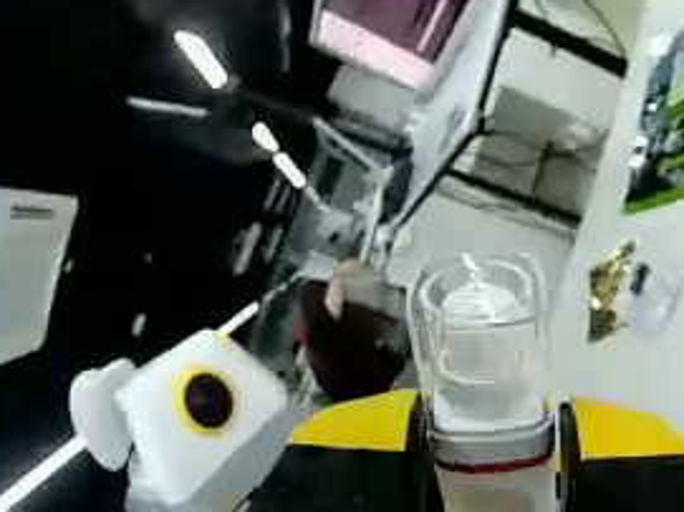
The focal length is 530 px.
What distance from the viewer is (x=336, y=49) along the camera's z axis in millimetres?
868

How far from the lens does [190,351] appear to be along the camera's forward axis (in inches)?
8.19

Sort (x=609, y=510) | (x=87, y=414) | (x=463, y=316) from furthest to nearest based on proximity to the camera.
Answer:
1. (x=87, y=414)
2. (x=463, y=316)
3. (x=609, y=510)

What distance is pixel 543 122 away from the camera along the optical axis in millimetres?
1858

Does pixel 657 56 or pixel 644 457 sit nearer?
pixel 644 457

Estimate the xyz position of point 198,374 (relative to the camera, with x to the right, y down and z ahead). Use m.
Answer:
(-0.058, 0.047, 0.202)

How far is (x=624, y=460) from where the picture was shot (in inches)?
3.07

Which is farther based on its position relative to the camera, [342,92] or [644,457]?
[342,92]

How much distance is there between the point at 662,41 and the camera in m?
0.359

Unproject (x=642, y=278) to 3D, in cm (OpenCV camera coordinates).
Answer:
(18.5, 2.0, 29.8)

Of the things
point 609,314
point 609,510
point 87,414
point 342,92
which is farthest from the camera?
point 342,92

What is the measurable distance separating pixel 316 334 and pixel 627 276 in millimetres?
2079

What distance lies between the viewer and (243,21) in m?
0.835

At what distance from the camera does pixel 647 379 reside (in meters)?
0.263

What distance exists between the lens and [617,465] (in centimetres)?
7.8

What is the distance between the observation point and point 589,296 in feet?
1.225

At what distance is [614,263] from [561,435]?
29.2 cm

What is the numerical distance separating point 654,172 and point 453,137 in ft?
0.831

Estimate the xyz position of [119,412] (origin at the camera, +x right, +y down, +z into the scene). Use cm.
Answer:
(-9.5, 6.7, 20.4)

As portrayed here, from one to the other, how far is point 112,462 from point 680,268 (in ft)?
1.009

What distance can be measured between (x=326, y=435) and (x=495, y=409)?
3.2 centimetres

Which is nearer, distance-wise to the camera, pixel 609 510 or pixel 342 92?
pixel 609 510

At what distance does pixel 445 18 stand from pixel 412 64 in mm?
134
